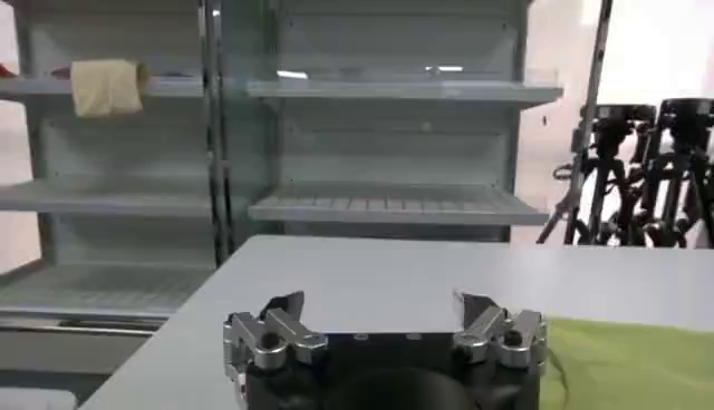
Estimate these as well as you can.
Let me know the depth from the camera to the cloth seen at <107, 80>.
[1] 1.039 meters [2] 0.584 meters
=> [1] 1.039 meters
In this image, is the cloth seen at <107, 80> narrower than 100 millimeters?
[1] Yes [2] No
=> [2] No
